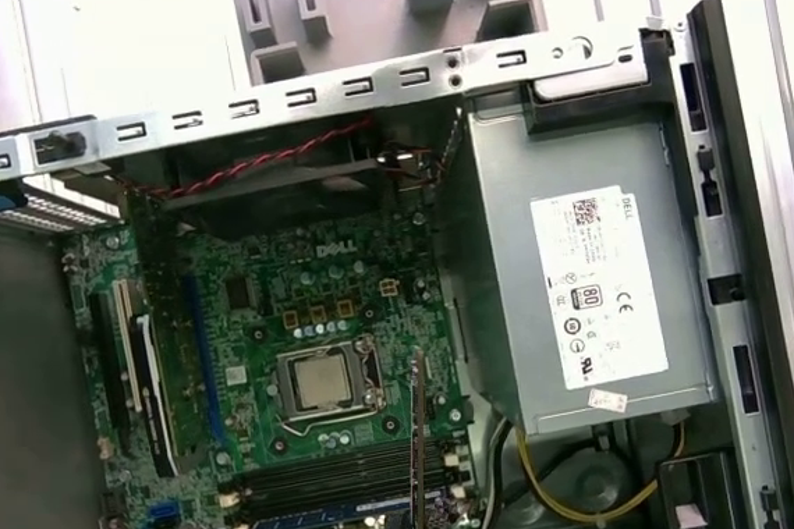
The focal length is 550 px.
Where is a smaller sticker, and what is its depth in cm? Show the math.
Location: (602, 400)
Opposite edges: (590, 397), (625, 404)
Size in pixels = √((625 - 590)² + (404 - 397)²) = 36 px
Physical size ≈ 1.5 cm
Depth = focal length · physical size / size in pixels = 550 · 1.5 / 36 = 22.9 cm
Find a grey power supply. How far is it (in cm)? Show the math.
Location: (574, 263)
Opposite edges: (548, 135), (602, 421)
Size in pixels = √((602 - 548)² + (421 - 135)²) = 291 px
Physical size ≈ 11.8 cm
Depth = focal length · physical size / size in pixels = 550 · 11.8 / 291 = 22.3 cm
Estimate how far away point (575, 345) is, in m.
0.224
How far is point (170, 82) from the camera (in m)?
0.378
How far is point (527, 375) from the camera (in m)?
0.224
